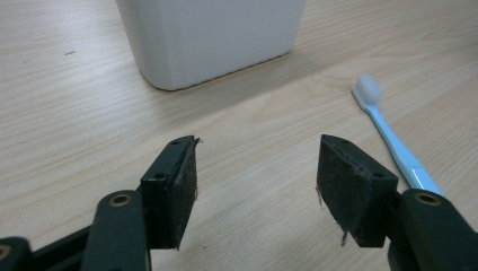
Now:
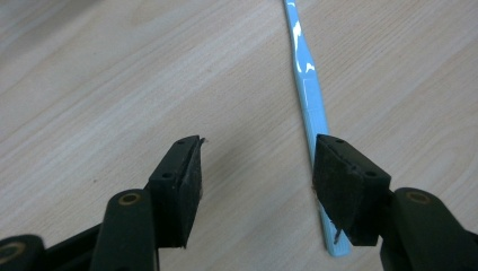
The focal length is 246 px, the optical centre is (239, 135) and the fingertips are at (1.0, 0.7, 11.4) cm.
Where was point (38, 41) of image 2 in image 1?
[180, 125]
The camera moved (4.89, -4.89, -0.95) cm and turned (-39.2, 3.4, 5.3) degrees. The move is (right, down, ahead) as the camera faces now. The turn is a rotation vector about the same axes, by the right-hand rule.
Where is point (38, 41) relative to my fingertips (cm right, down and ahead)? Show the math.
Same point in image 1: (180, 125)
Lens distortion: small
With the camera's turn undone = (180, 125) rotated by (39.2, -3.4, -5.3) degrees = (131, -75)
Shift in y = -75 − 41 = -116 px
Pixels from centre = -75 − 135 = -210 px
Depth = (focal length × move down − pixels from centre × move ahead) / shift = (246 × (-4.89) − (-210) × (-0.95)) / (-116) = (-1202.94 − 199.5) / (-116) = -1402.44 / (-116) = 12.1 cm
Right of the camera = (x − centre x) × depth / focal length = (38 − 239) × 12.1 / 246 = -9.9 cm
Down from the camera = (y − centre y) × depth / focal length = (41 − 135) × 12.1 / 246 = -4.6 cm
From the fingertips = (right, down, depth) − fingertips = (-9.9, -4.6, 12.1) − (1.0, 0.7, 11.4) = (-10.9, -5.3, 0.7) cm
Between the fingers? no
